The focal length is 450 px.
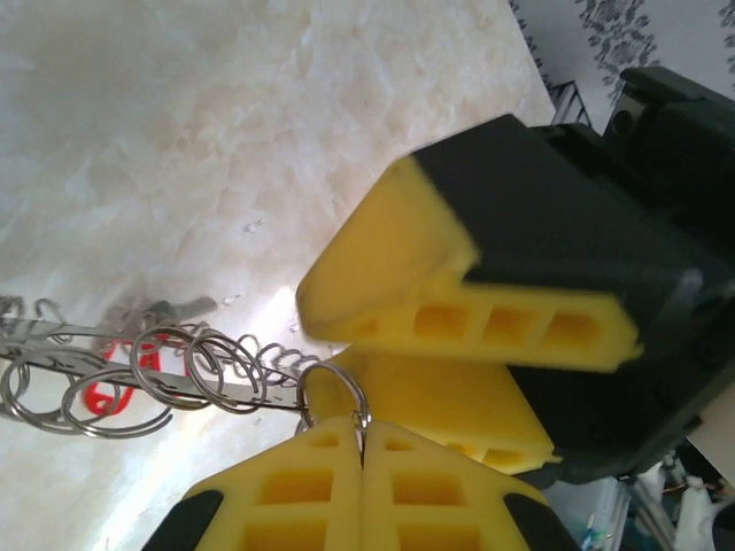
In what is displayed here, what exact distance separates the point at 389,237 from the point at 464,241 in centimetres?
1.5

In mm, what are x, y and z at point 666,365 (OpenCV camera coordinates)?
(70, 20, 101)

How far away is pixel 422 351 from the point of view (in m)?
0.087

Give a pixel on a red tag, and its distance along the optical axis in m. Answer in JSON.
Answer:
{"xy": [105, 396], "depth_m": 0.245}

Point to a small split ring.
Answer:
[335, 392]

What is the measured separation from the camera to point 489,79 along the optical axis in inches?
19.63

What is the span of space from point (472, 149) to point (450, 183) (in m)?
0.014

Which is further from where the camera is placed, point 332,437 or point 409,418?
point 409,418

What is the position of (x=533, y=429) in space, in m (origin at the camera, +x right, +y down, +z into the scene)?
(0.045, 0.039, 0.116)

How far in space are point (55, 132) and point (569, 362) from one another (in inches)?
10.37

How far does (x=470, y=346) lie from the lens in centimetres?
8.5

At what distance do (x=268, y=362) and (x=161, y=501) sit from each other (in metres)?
0.103

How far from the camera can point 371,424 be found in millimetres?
88

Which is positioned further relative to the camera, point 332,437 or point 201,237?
point 201,237

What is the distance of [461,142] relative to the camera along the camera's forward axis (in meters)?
0.096

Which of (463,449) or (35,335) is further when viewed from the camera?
(35,335)

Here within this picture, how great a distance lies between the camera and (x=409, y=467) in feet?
0.235

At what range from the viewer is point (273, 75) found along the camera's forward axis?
0.319 meters

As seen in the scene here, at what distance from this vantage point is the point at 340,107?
0.358 meters
